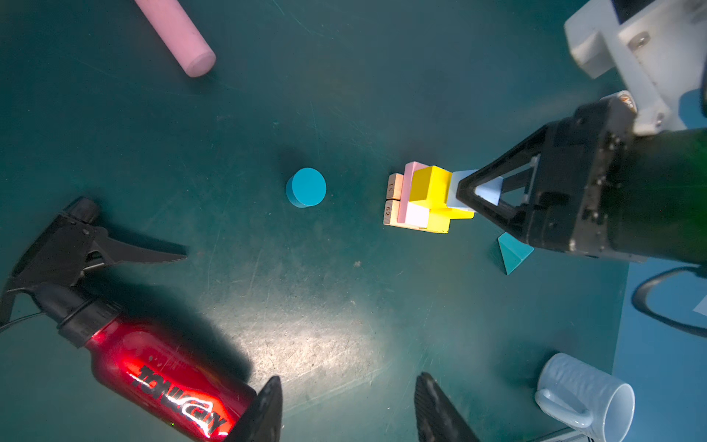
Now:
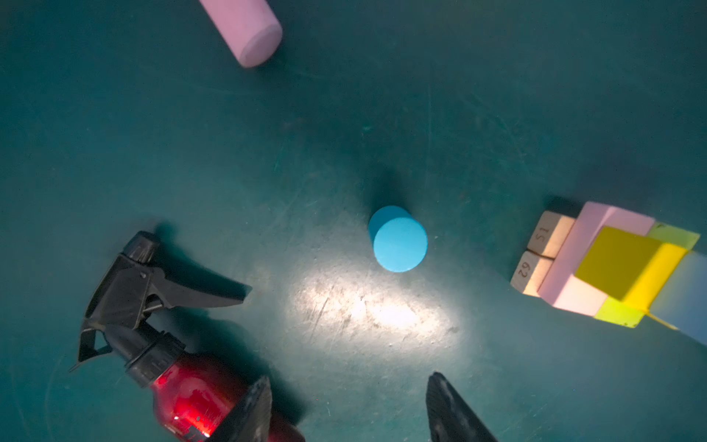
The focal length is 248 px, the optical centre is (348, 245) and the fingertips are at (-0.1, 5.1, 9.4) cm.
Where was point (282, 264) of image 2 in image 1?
[221, 223]
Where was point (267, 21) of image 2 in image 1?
[206, 48]
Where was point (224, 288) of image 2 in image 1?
[167, 246]
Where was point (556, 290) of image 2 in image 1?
[404, 214]
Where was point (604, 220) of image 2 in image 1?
[414, 168]
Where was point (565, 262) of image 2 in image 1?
[404, 198]
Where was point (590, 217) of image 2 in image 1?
[408, 169]
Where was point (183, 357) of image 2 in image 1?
[123, 315]
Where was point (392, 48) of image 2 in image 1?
[286, 78]
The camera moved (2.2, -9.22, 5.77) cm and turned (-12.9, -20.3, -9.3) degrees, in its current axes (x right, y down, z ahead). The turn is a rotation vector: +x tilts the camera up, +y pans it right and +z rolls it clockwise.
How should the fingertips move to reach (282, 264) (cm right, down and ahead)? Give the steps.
Same point in image 1: (221, 223)
Lens distortion: small
Without the rotation = (221, 223) rotated by (12.9, 20.3, 9.3) degrees = (324, 157)
Parallax in y = 157 − 264 = -107 px
Pixels from centre = 157 − 245 = -88 px
Depth = (focal length × move down − pixels from centre × move ahead) ÷ parallax = (248 × (-9.22) − (-88) × 5.77) ÷ (-107) = (-2286.56 − (-507.76)) ÷ (-107) = -1778.8 ÷ (-107) = 16.6 cm
Right of the camera = (x − centre x) × depth ÷ focal length = (282 − 348) × 16.6 ÷ 248 = -4.4 cm
Down from the camera = (y − centre y) × depth ÷ focal length = (264 − 245) × 16.6 ÷ 248 = 1.3 cm
From the fingertips = (right, down, depth) − fingertips = (-4.4, 1.3, 16.6) − (-0.1, 5.1, 9.4) = (-4.3, -3.8, 7.2) cm
Would closing now pinch that exact spot? no
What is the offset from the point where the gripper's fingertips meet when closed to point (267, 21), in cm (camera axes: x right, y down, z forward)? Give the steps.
Same point in image 1: (206, 48)
Lens distortion: small, but non-square pixels can throw off triangulation
Depth by eye ≈ 10.9 cm
Right of the camera ≈ -3.6 cm
Down from the camera ≈ -9.2 cm
From the fingertips = (right, down, depth) − fingertips = (-3.6, -9.2, 10.9) − (-0.1, 5.1, 9.4) = (-3.5, -14.3, 1.5) cm
Would closing now pinch that exact spot? no
